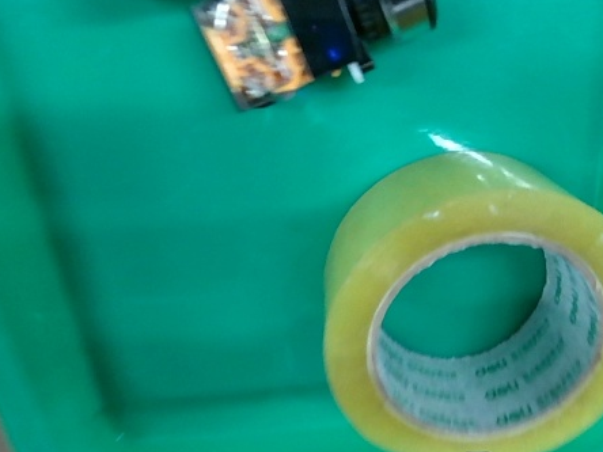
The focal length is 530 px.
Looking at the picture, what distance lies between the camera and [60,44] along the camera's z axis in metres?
0.185

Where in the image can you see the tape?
(361, 293)

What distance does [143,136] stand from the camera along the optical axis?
195 mm

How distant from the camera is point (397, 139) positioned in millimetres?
193

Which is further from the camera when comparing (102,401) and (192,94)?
(102,401)

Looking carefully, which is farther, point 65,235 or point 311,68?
point 65,235

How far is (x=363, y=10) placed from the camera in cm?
15.3

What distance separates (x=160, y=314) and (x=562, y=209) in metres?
0.158

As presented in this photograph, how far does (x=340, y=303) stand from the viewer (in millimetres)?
164

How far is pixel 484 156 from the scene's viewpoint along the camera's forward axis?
19.0 centimetres

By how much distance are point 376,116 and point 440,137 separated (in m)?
0.025

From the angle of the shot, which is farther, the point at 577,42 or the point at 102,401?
the point at 102,401

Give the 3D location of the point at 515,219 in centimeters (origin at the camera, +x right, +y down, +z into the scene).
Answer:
(6.4, -0.2, 15.2)

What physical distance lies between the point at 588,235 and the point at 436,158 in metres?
0.061

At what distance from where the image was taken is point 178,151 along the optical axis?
19.6 centimetres

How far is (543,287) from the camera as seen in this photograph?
0.214m

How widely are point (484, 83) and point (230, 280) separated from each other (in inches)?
4.79

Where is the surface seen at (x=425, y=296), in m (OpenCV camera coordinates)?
(0.052, 0.030, 0.217)
